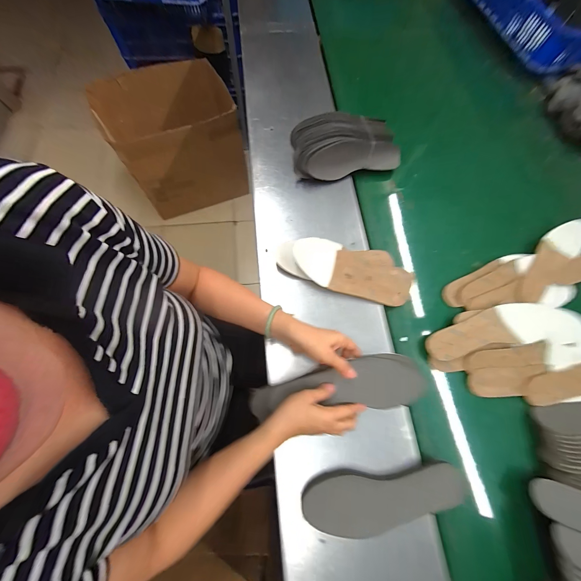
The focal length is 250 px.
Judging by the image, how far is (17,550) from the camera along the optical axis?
15.5cm

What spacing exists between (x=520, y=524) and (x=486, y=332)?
1.048 feet

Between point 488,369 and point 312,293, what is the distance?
37.9cm

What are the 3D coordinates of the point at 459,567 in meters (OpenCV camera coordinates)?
(0.266, 0.434, 0.386)

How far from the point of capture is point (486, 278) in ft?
1.76

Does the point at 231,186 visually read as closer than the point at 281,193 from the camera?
No

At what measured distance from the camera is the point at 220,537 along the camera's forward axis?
1.741 ft

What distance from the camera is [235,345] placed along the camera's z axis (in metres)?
0.49

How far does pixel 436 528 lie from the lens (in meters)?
0.41

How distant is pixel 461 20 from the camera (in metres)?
1.03

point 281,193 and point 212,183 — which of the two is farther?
point 212,183

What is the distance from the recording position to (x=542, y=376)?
0.49 metres

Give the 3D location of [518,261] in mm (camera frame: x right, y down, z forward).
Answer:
(519, -65, 559)

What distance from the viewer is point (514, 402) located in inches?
18.95

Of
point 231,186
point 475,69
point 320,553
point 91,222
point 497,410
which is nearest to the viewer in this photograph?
point 91,222

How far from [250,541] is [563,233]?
986 mm

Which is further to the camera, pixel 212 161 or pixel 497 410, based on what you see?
pixel 212 161

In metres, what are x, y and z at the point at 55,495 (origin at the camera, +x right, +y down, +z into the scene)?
(-0.161, 0.140, 0.168)

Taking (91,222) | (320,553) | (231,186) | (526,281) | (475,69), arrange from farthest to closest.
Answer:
(231,186) > (475,69) > (526,281) > (320,553) > (91,222)

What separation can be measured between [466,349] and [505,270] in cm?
22.1

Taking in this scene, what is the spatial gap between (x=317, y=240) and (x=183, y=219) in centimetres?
116.0

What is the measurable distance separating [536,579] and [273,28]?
57.84 inches

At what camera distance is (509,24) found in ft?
2.73
